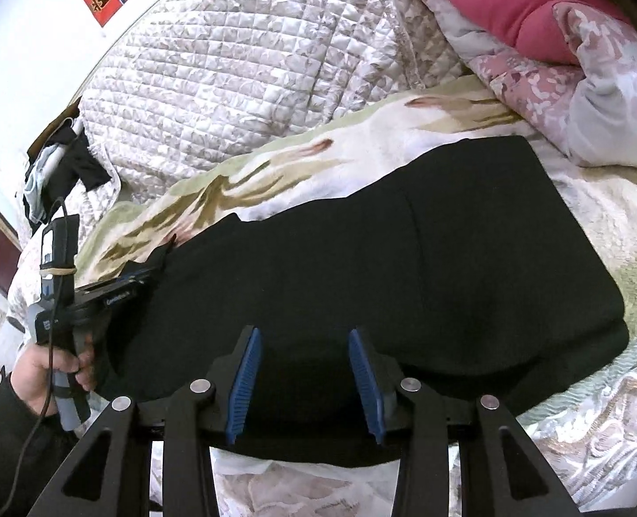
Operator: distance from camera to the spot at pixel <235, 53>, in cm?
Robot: 40.3 cm.
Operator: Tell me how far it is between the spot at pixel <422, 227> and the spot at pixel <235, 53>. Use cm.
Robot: 50.9 cm.
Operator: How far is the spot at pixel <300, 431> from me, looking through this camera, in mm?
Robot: 123 mm.
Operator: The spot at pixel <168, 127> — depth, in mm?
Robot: 502 mm.
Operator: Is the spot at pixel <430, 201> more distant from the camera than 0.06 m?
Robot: Yes.
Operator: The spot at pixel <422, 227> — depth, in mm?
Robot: 153 mm.
